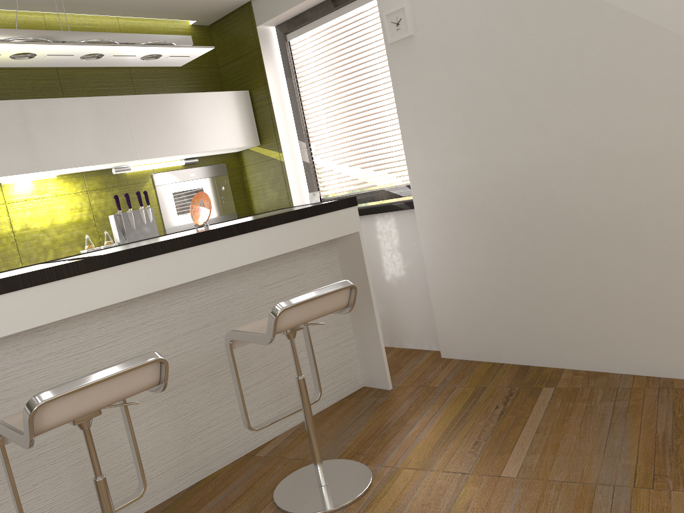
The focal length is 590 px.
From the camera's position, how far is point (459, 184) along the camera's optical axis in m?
3.42

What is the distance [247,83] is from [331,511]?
135 inches

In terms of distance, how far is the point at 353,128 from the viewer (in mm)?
4287

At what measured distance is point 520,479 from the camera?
7.36 ft

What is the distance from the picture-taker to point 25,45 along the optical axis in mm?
2304

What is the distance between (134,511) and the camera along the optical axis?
254cm

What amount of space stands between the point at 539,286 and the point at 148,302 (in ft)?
6.62

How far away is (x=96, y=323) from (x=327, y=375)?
1360 mm

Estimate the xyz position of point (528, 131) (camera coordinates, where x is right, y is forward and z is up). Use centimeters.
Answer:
(96, 306, 64)

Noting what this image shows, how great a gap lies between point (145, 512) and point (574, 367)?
2248mm

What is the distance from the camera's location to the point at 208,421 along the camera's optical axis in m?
2.81

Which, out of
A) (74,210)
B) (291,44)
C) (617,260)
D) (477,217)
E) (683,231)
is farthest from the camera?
(291,44)

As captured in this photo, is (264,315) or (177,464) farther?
(264,315)

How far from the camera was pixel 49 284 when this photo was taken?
2146 millimetres

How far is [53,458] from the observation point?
7.61 feet

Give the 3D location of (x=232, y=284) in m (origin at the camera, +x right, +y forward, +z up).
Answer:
(-0.54, 2.94, -0.14)

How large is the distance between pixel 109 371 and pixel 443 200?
2.35 m

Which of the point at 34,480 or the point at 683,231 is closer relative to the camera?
the point at 34,480

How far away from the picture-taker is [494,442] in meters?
2.57

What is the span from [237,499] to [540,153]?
2207 mm

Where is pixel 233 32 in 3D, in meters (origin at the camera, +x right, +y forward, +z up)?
(-0.85, 4.65, 1.76)

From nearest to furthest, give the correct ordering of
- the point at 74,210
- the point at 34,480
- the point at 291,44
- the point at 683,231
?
the point at 34,480
the point at 683,231
the point at 74,210
the point at 291,44

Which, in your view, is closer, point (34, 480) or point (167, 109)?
point (34, 480)
